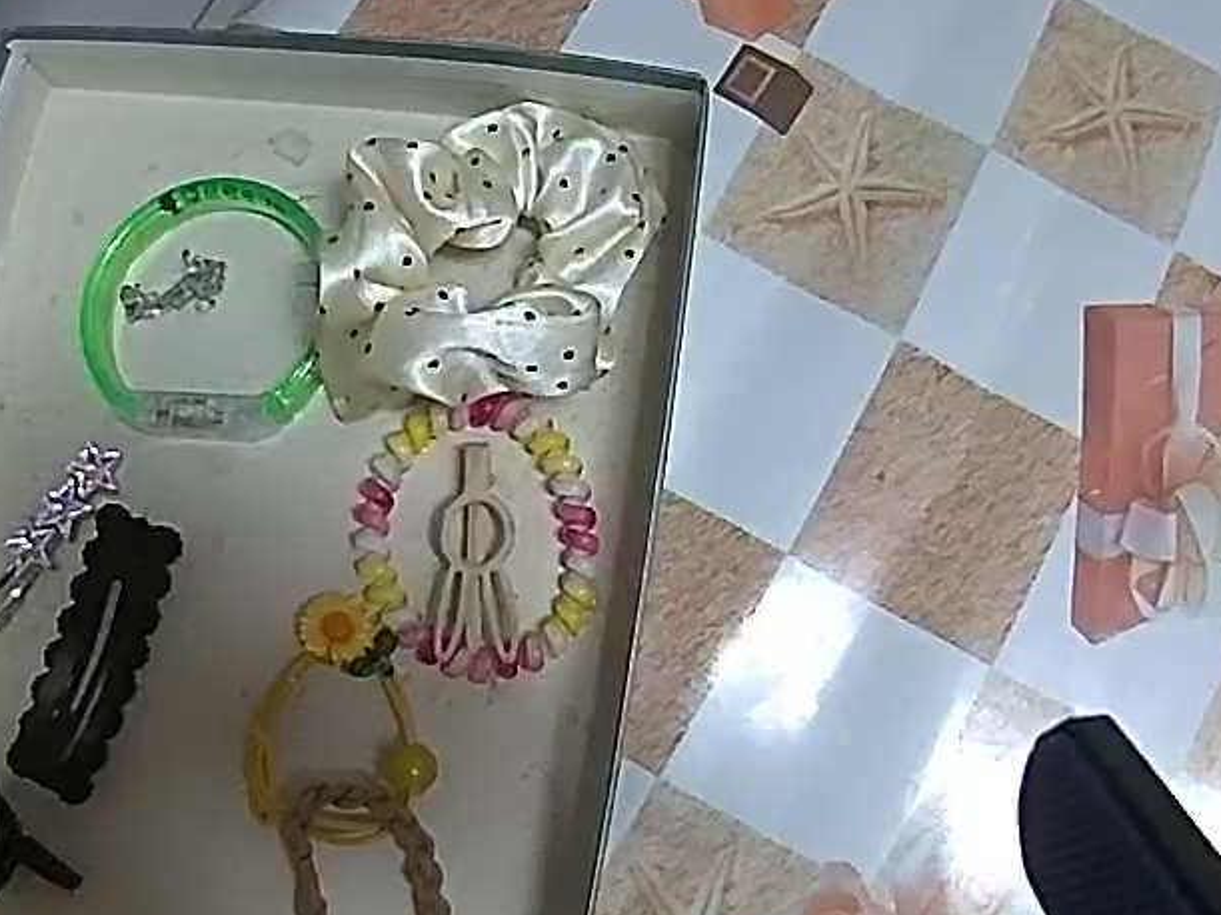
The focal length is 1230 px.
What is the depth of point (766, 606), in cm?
31.0
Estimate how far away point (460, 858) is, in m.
0.298
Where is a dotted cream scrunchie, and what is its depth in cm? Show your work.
Location: (526, 168)
Endpoints: (320, 270), (648, 240)
Span in pixels = sqrt((648 - 320)^2 + (270 - 240)^2) = 329 px
Real span: about 8.5 cm
Distance = focal length * real span / span in pixels = 1230 * 8.5 / 329 = 31.8 cm
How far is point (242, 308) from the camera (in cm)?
34.0
